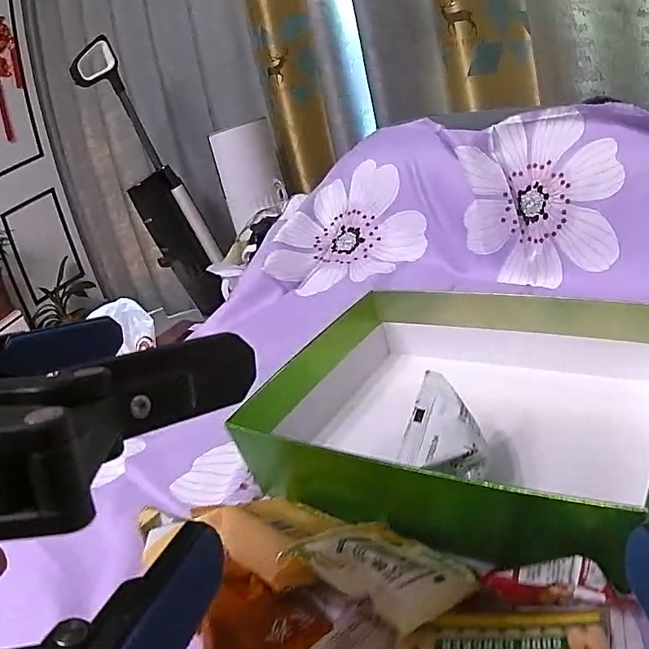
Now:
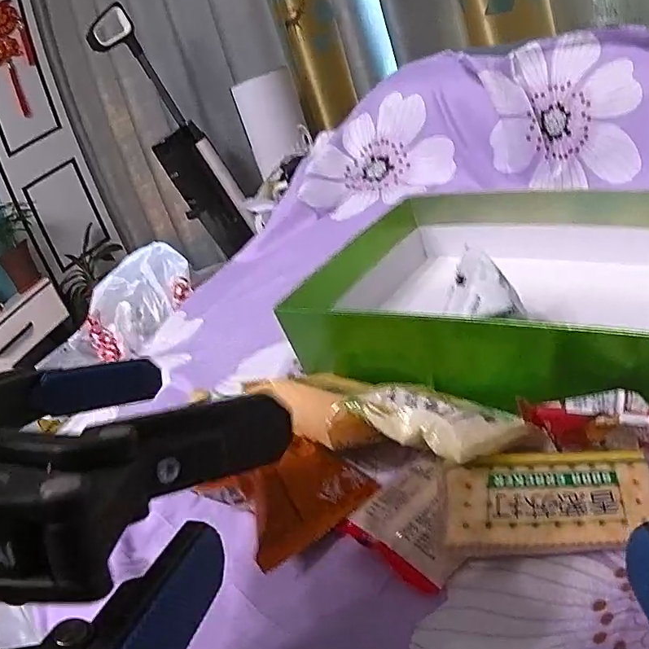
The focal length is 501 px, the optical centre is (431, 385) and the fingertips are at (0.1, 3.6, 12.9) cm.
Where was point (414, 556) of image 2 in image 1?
out of view
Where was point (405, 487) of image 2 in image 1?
[354, 633]
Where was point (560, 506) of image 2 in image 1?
out of view
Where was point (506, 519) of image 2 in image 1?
out of view
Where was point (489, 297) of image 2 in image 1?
[447, 438]
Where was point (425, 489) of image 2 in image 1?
[374, 639]
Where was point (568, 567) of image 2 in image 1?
out of view
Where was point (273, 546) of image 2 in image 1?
out of view
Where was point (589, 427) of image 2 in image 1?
[543, 595]
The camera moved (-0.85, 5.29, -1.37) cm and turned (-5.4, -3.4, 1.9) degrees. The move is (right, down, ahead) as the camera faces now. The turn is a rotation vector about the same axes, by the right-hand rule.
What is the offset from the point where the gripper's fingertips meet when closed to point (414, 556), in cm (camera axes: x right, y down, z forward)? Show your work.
Same point in image 1: out of view, so can't triangulate
Estimated depth ≈ 22.3 cm
Right of the camera ≈ -0.8 cm
Down from the camera ≈ 8.0 cm
From the fingertips = (right, down, depth) - fingertips = (-0.8, 8.0, 22.3) - (0.1, 3.6, 12.9) = (-0.9, 4.4, 9.4) cm
If I closed now, would that point be between the fingertips? no
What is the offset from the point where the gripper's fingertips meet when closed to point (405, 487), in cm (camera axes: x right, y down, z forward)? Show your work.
Same point in image 1: (354, 633)
Lens distortion: too large to triangulate
Estimated depth ≈ 25.8 cm
Right of the camera = (x - centre x) · depth / focal length = (405 - 431) · 25.8 / 501 = -1.3 cm
Down from the camera = (y - centre y) · depth / focal length = (487 - 385) · 25.8 / 501 = 5.3 cm
From the fingertips = (right, down, depth) - fingertips = (-1.3, 5.3, 25.8) - (0.1, 3.6, 12.9) = (-1.4, 1.7, 12.9) cm
If I closed now, would that point be between the fingertips? no
